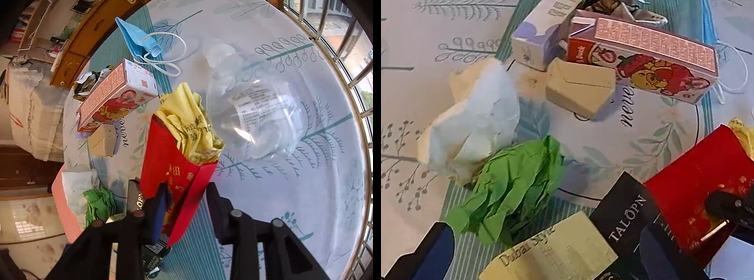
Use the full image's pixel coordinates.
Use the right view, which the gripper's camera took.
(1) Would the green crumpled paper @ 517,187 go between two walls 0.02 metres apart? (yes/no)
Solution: no
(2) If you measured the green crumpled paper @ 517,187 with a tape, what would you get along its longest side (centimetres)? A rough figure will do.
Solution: Roughly 8 centimetres at its longest.
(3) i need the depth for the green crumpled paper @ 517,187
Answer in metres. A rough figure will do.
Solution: Its depth is about 0.18 metres.
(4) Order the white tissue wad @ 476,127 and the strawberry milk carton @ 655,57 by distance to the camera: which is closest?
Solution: The white tissue wad, by the look of it.
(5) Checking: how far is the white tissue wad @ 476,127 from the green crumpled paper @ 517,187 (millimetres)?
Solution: Estimated: 47 millimetres.
